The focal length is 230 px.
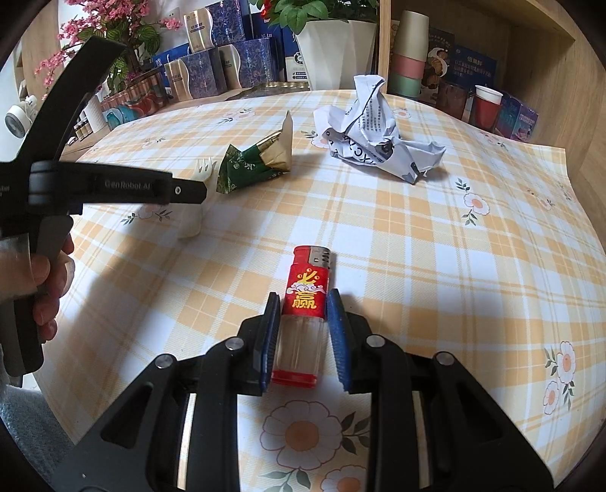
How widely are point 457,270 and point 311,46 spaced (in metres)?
0.445

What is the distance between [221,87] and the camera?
585mm

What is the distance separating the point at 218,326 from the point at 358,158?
0.187 meters

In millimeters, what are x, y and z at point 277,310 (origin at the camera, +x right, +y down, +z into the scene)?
(-13, 33, 109)

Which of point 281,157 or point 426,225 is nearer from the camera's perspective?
point 426,225

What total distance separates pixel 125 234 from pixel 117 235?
0.046 feet

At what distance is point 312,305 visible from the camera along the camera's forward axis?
4.79 inches

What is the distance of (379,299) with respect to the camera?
130 mm

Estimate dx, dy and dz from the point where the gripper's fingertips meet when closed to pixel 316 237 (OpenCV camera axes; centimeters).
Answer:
(0.8, -4.0, 3.3)

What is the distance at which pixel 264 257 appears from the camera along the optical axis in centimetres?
15.3

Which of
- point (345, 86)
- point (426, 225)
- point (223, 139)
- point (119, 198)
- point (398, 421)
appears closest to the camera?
point (398, 421)

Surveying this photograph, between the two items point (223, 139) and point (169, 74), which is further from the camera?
point (169, 74)

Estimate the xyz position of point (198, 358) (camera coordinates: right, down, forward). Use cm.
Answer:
(-3.9, 4.3, 7.2)

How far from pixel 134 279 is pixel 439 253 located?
0.230 meters

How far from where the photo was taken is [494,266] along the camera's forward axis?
136 millimetres

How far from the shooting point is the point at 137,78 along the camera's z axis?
18.75 inches

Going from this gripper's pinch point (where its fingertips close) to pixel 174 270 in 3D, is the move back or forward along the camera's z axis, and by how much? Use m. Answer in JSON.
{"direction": "forward", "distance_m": 0.020}

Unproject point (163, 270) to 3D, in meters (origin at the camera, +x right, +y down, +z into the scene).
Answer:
(-0.103, 0.021, 0.149)

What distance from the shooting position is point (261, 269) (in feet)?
0.485

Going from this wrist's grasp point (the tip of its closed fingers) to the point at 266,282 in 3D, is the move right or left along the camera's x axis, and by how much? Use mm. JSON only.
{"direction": "left", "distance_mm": 24}

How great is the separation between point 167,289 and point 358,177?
0.601ft

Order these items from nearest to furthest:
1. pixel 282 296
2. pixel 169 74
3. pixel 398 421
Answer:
pixel 398 421
pixel 282 296
pixel 169 74

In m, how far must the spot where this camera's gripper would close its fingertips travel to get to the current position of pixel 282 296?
0.015

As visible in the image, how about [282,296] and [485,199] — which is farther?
[485,199]

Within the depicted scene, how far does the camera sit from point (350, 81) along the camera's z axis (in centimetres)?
37.7

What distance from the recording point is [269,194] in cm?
19.5

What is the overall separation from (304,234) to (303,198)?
0.040 m
